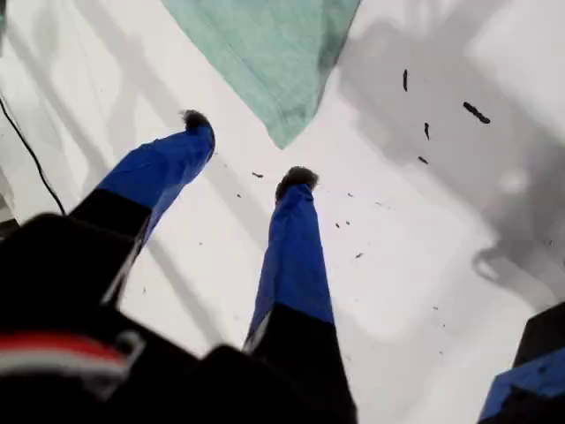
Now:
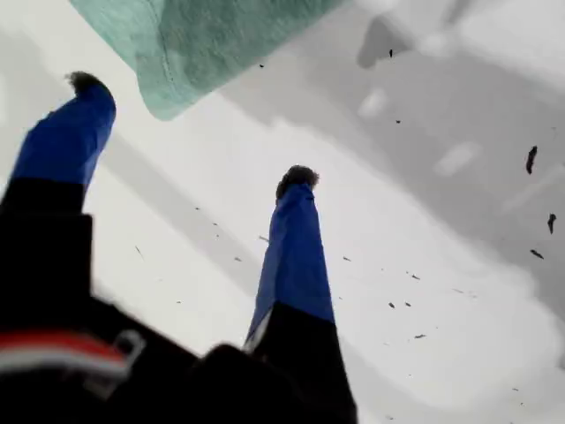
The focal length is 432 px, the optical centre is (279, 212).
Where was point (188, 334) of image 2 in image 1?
[202, 283]
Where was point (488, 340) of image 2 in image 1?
[408, 259]
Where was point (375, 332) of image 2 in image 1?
[328, 259]
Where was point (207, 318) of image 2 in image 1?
[215, 262]
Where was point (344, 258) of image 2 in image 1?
hidden
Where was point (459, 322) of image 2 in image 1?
[385, 240]
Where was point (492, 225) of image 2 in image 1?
[392, 133]
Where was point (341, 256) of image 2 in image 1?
hidden
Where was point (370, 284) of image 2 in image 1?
[321, 204]
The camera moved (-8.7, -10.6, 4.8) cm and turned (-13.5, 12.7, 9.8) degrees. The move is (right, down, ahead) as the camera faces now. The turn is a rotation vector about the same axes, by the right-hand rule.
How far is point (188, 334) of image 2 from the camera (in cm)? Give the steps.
In image 1: (202, 283)
Lens distortion: small
With the camera's turn undone = (202, 283) rotated by (13.5, -12.7, -9.8) degrees = (105, 203)
Disparity in y = 203 - 334 = -131 px
Pixels from centre = 203 - 212 = -9 px
Depth = (focal length · move down - pixels from centre · move ahead) / disparity = (432 · (-10.6) - (-9) · 4.8) / (-131) = (-4579.2 - (-43.2)) / (-131) = -4536 / (-131) = 34.6 cm
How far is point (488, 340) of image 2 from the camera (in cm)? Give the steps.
In image 1: (408, 259)
Lens distortion: small
With the camera's turn undone = (408, 259) rotated by (13.5, -12.7, -9.8) degrees = (306, 143)
Disparity in y = 143 - 340 = -197 px
Pixels from centre = 143 - 212 = -69 px
Depth = (focal length · move down - pixels from centre · move ahead) / disparity = (432 · (-10.6) - (-69) · 4.8) / (-197) = (-4579.2 - (-331.2)) / (-197) = -4248 / (-197) = 21.6 cm
